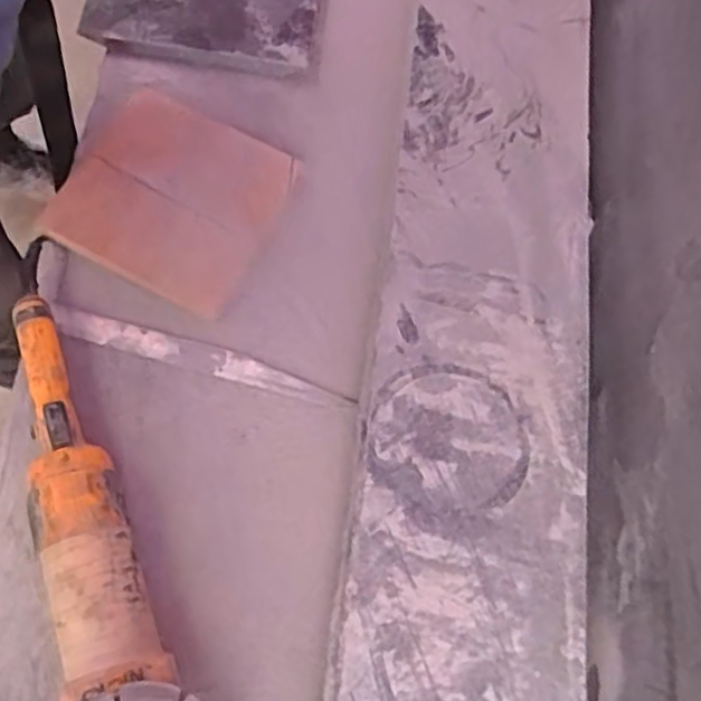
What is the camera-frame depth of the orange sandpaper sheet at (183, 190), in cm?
65.9
